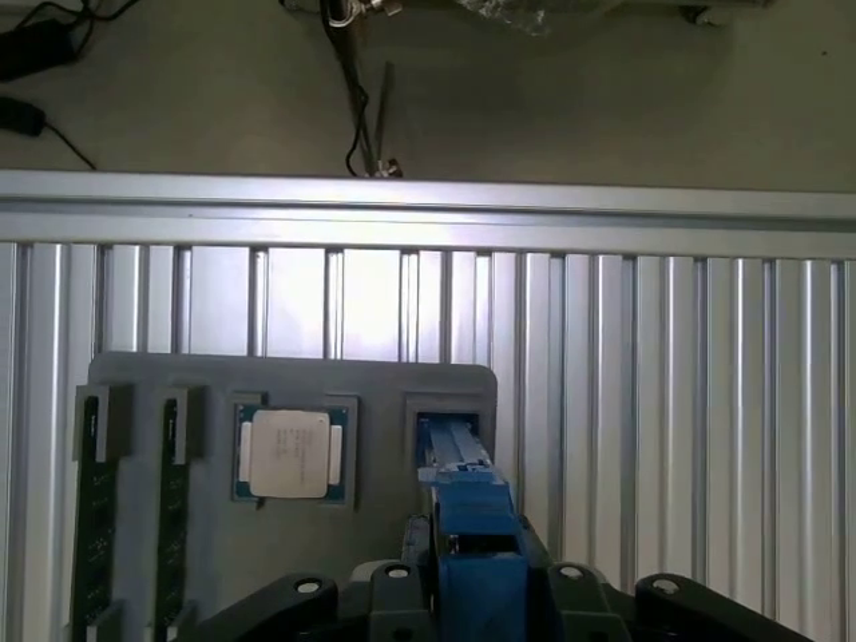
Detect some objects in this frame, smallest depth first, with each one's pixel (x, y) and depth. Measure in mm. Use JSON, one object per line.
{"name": "gray plastic tray", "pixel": [236, 549], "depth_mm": 261}
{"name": "black power adapter", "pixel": [39, 46], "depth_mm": 1063}

